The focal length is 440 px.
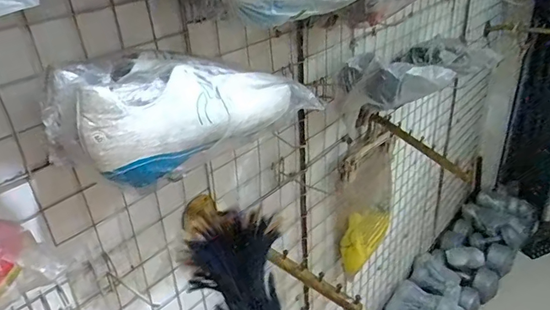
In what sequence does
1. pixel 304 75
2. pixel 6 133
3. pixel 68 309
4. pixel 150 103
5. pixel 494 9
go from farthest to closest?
pixel 494 9 > pixel 304 75 > pixel 68 309 > pixel 6 133 > pixel 150 103

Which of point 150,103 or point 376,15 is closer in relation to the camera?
point 150,103

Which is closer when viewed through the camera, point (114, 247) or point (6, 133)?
point (6, 133)

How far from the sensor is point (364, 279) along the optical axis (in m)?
1.423

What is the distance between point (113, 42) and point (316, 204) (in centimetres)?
61.6

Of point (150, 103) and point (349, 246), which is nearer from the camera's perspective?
point (150, 103)

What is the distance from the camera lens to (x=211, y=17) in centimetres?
62.0

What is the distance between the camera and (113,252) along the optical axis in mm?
606

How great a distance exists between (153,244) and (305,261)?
1.551ft

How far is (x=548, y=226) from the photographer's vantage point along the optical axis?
200.4 centimetres

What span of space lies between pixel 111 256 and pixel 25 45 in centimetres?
30.0

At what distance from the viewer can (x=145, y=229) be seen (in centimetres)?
64.1

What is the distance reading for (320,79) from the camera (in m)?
0.880

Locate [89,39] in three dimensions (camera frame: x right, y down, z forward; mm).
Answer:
(-211, -131, 494)

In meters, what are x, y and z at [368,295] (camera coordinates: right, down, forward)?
(0.326, 0.488, 1.511)

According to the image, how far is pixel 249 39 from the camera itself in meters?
0.694

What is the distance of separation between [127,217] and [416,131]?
3.574 ft

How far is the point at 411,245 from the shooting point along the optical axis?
1678 mm

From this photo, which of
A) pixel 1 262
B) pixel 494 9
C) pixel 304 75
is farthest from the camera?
pixel 494 9

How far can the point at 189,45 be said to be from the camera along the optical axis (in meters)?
0.607

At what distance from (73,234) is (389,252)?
1218 millimetres

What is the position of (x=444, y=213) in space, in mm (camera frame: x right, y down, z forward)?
(718, 249, 1848)

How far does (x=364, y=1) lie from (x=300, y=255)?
0.589 m
